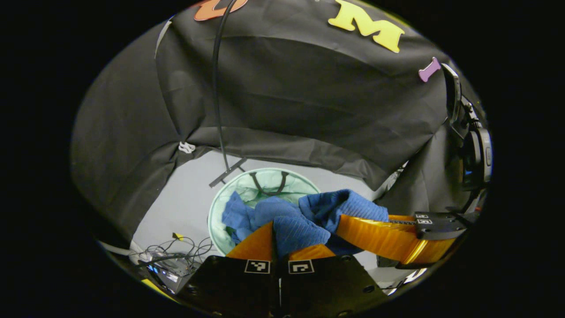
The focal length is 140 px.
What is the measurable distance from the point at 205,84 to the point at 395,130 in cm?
109.9

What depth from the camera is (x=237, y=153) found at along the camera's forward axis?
936mm

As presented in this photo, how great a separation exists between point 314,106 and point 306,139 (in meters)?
0.27

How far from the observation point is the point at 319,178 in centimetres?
98.5

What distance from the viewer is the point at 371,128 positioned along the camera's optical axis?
67.3 centimetres

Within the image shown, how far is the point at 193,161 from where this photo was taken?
899 mm

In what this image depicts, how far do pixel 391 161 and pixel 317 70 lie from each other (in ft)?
2.67

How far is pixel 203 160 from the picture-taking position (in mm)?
916

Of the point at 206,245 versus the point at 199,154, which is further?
the point at 199,154

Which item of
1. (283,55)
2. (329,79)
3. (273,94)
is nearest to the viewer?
(283,55)

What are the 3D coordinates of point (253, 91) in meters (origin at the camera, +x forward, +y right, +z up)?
(0.584, -0.131, 0.376)

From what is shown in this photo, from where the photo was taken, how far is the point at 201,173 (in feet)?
2.82

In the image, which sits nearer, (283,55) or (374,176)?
(283,55)

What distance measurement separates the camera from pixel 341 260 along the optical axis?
65 millimetres

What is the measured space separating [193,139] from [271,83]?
673 mm

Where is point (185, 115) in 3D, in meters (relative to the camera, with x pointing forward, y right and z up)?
(0.676, -0.589, 0.318)

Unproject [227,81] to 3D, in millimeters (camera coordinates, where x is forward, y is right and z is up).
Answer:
(531, -256, 427)

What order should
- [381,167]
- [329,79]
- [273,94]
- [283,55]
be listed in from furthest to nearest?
[381,167], [273,94], [329,79], [283,55]

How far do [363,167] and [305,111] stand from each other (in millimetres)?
696

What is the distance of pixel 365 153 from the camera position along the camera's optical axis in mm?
854

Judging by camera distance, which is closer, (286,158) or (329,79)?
(329,79)

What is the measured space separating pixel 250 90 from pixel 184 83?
393mm

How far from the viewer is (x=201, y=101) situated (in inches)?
25.82
